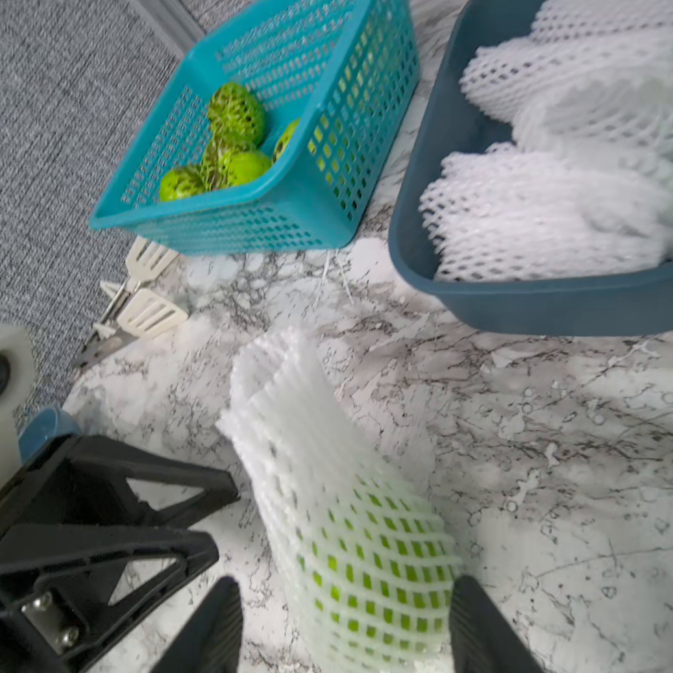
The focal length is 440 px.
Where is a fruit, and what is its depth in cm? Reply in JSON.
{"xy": [235, 110], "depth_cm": 52.1}
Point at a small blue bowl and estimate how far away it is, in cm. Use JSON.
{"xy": [659, 299], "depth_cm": 17.4}
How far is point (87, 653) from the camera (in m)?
0.191
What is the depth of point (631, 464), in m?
0.196
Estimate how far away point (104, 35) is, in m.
0.669
